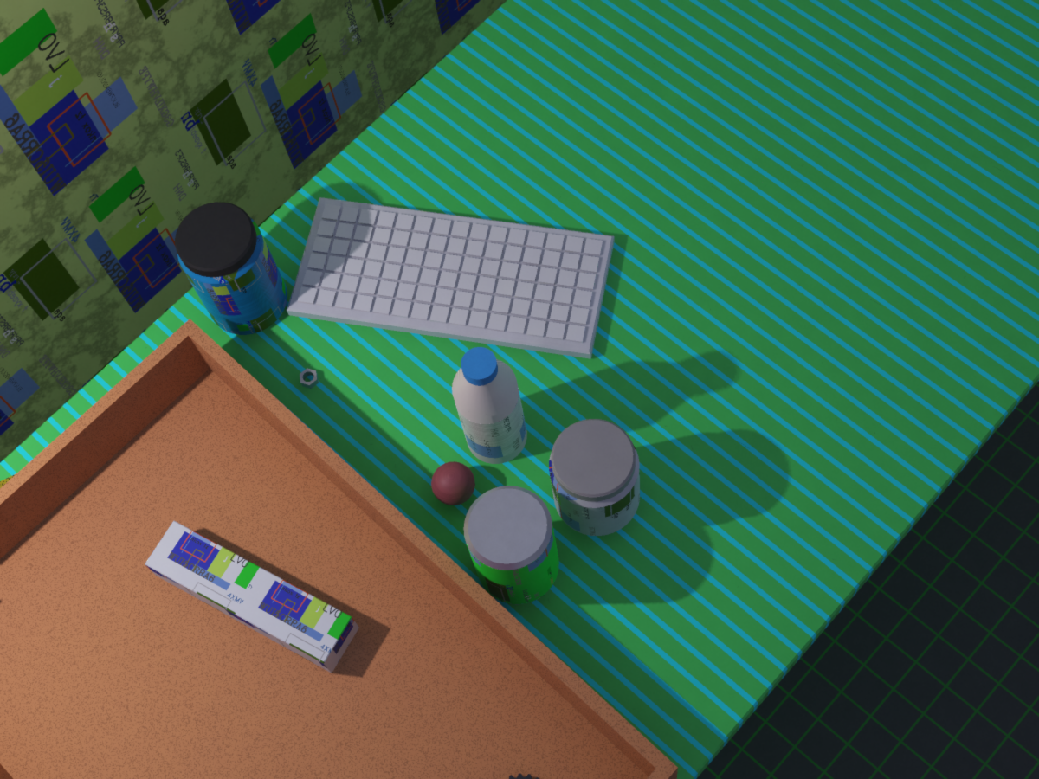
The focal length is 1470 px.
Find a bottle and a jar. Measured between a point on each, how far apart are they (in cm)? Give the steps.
Bottle: pixel (489, 407), depth ≈ 126.0 cm
Jar: pixel (230, 267), depth ≈ 133.0 cm
Gap in the image plane ≈ 26.6 cm
Depth gap = 133.0 - 126.0 = 7.0 cm
Distance = sqrt(gap in the image plane^2 + depth gap^2) = sqrt(26.6^2 + 7.0^2) = 27.5 cm
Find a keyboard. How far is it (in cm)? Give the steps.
Position in the image: (453, 277)
Opposite edges: (303, 254), (602, 297)
Span in the image = sqrt((602 - 303)^2 + (297 - 254)^2) = 302 px
True span ≈ 30.0 cm
Depth = focal length * true span / span in the image = 1470 * 30.0 / 302 = 146.0 cm
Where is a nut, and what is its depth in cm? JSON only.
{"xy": [311, 383], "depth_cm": 140.7}
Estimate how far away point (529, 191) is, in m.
1.485
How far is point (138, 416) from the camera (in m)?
1.385
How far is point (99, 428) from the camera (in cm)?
134.7
